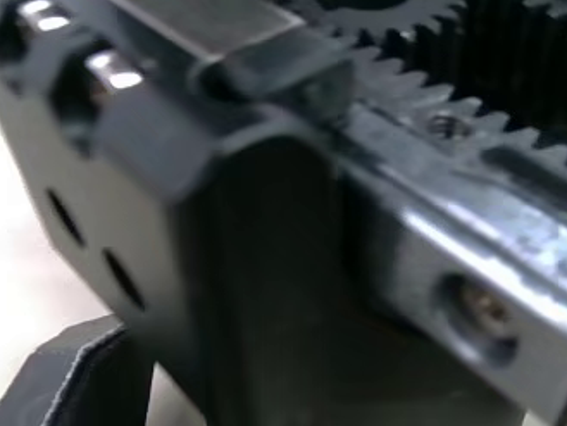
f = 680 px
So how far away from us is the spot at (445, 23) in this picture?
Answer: That's 6 centimeters.
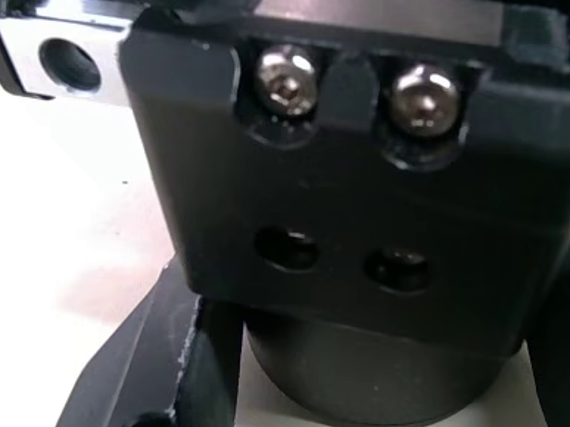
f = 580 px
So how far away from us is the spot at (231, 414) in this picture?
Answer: That's 8 centimeters.
